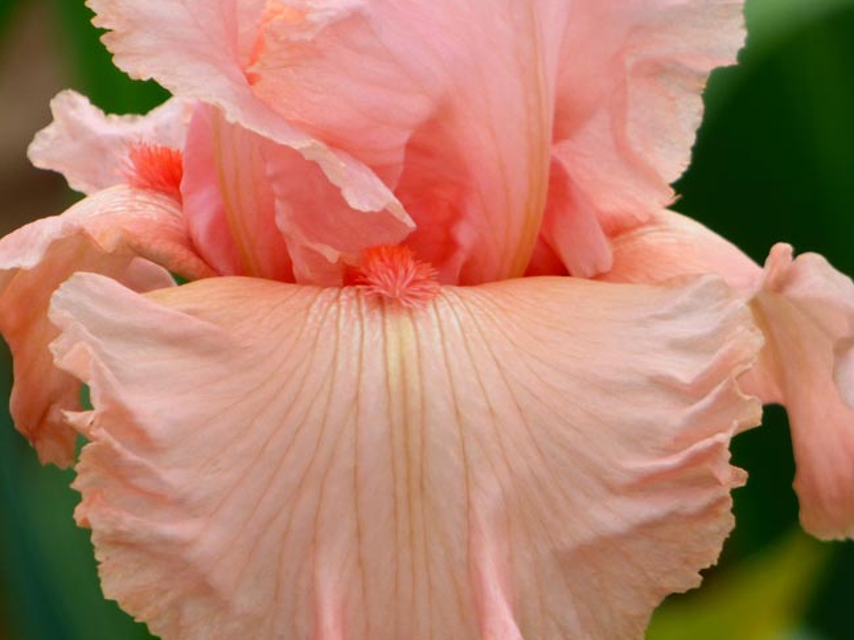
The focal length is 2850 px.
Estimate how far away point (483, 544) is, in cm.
33.2
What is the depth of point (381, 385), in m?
0.338
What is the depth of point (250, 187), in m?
0.372
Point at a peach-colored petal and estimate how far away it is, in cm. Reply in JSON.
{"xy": [402, 481], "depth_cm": 33.3}
